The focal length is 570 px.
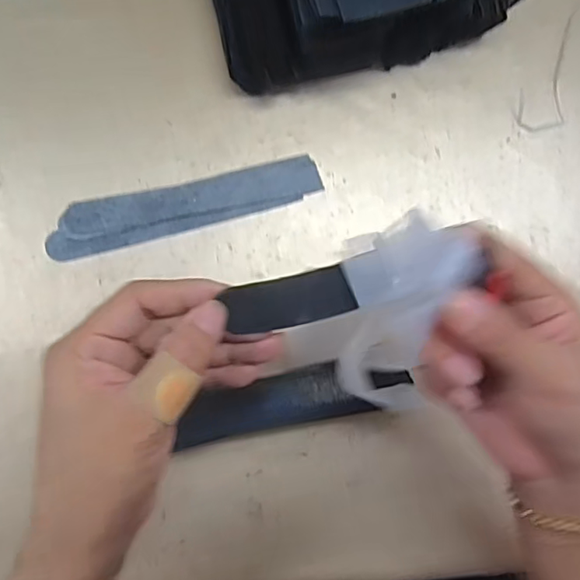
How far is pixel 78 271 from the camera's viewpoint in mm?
380

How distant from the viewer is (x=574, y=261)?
40.2 cm

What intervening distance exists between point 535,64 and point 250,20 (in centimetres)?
21.2

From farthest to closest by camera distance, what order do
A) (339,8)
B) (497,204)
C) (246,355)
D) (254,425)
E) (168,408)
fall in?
(497,204) → (254,425) → (339,8) → (246,355) → (168,408)

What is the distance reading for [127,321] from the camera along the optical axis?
237mm

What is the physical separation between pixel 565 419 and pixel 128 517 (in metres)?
0.186

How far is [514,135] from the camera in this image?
407 millimetres

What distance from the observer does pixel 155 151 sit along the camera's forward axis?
394 mm

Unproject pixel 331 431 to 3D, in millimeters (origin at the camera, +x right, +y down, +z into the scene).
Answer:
(26, 90, 378)

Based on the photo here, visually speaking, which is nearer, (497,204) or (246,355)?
(246,355)

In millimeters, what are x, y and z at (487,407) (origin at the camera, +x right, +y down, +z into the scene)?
(89, 52, 267)

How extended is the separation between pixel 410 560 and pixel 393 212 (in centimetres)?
22.5

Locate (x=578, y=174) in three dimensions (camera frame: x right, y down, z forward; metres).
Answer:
(0.206, -0.084, 0.409)

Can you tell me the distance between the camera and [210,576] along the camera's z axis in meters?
0.368

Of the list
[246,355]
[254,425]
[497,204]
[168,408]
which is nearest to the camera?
[168,408]

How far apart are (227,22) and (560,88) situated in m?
0.246

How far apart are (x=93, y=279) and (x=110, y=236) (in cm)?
3.1

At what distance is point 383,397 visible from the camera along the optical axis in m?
0.297

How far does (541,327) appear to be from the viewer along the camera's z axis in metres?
0.252

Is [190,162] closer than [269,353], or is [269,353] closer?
[269,353]

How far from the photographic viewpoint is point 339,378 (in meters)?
0.299

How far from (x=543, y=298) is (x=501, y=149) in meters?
0.191

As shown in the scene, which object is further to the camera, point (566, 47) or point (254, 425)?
point (566, 47)
